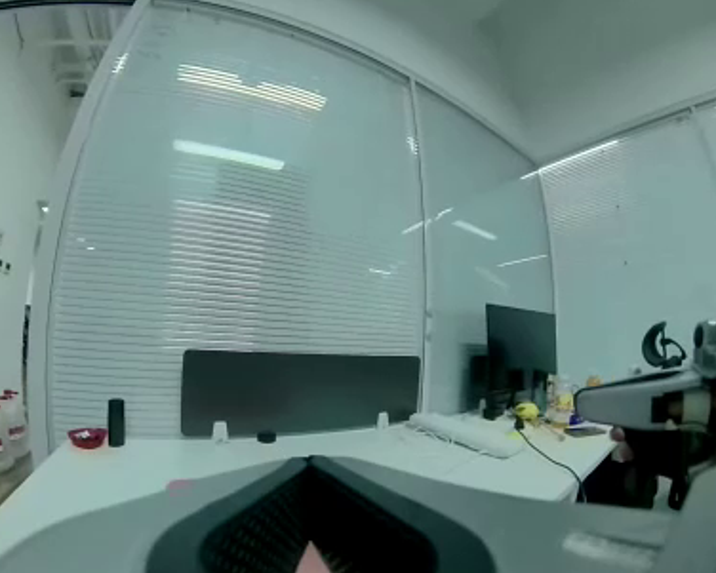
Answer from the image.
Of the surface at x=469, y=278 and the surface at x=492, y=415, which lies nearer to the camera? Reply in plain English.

Comparing the surface at x=469, y=278 and the surface at x=492, y=415, the smaller distance from the camera belongs to the surface at x=492, y=415.

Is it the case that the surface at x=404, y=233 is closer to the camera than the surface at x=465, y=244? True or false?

true

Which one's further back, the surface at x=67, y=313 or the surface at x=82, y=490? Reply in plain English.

Depth comparison of the surface at x=67, y=313 and the surface at x=82, y=490: the farther is the surface at x=67, y=313.

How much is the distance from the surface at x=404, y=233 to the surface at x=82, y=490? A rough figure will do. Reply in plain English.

Measured point to point, the surface at x=404, y=233 and the surface at x=82, y=490 are 120 cm apart.

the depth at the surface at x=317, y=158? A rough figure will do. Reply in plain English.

The depth of the surface at x=317, y=158 is 97 cm.

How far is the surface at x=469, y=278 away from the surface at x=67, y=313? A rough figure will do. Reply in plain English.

From the surface at x=469, y=278 to the surface at x=67, y=313 it is 148 cm.

